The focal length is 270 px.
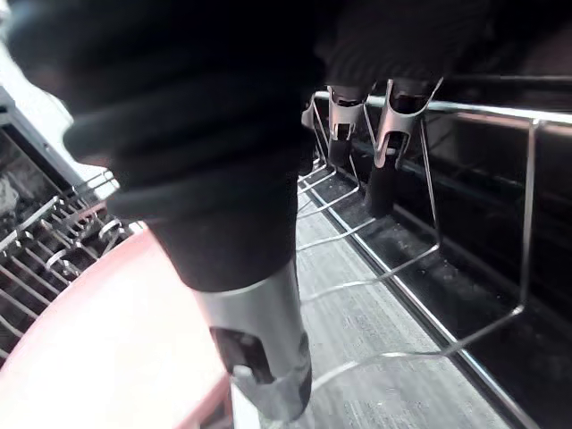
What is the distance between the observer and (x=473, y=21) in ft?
0.209

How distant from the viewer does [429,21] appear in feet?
0.201

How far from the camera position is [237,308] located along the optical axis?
0.067 m

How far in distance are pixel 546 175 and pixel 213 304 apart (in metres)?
0.135

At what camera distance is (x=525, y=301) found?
12.8cm

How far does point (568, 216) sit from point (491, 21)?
0.282ft

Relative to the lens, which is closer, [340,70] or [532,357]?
[340,70]

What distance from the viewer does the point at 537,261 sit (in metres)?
0.126

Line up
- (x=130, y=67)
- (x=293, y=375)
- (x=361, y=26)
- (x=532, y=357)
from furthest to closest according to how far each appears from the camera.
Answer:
(x=532, y=357)
(x=293, y=375)
(x=361, y=26)
(x=130, y=67)

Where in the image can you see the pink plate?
(106, 340)

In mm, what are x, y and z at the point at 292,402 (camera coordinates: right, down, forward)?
(4, 55, 84)

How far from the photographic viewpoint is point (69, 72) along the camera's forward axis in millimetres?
40

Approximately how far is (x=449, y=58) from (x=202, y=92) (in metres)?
0.074

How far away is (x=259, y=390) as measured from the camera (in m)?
0.080

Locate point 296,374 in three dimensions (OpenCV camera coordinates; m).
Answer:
(0.005, 0.045, 0.082)

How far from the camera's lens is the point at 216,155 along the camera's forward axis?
47 millimetres

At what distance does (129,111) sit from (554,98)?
5.20 inches
